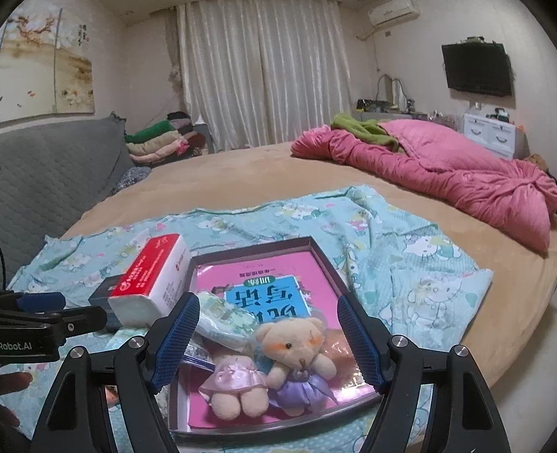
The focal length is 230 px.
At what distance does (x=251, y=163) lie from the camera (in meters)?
1.209

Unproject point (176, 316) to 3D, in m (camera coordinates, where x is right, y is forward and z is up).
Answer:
(-0.045, 0.088, -0.039)

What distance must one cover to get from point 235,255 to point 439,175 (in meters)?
0.622

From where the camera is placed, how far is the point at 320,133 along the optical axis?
1154mm

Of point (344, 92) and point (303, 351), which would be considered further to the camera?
point (344, 92)

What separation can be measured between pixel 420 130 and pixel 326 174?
0.526 m

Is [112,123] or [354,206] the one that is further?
[112,123]

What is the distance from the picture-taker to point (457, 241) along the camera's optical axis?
0.375m

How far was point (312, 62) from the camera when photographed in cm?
246.3

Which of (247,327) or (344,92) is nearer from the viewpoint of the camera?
(247,327)

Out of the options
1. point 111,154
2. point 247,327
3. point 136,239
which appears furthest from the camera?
point 111,154

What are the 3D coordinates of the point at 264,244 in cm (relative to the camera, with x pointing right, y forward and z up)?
(-2.5, 40.9, -3.3)

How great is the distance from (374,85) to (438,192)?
3.165 metres

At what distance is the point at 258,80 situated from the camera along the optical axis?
243.2cm

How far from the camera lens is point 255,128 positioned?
8.871ft

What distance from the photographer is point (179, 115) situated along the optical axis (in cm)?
235.7

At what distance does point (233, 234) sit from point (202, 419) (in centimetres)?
40.9

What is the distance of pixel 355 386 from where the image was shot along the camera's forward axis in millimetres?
185

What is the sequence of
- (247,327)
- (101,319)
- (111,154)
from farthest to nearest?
(111,154)
(247,327)
(101,319)

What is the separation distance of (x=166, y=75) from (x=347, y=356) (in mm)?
3171

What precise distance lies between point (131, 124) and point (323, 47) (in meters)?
2.716

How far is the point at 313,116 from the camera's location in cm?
282.4

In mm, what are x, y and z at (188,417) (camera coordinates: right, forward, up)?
(-90, 156, -193)
